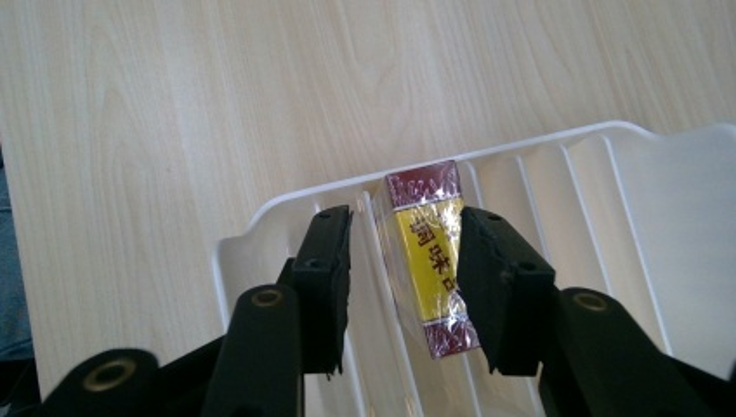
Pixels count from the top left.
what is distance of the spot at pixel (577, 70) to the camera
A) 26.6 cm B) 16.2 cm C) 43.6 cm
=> A) 26.6 cm
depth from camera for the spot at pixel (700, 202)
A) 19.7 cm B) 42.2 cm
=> A) 19.7 cm
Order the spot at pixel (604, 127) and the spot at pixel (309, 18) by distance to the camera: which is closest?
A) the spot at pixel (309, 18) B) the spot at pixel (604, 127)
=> B) the spot at pixel (604, 127)
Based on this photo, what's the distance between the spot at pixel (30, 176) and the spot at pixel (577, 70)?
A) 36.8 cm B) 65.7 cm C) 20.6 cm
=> A) 36.8 cm
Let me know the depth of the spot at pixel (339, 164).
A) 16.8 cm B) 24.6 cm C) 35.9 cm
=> B) 24.6 cm
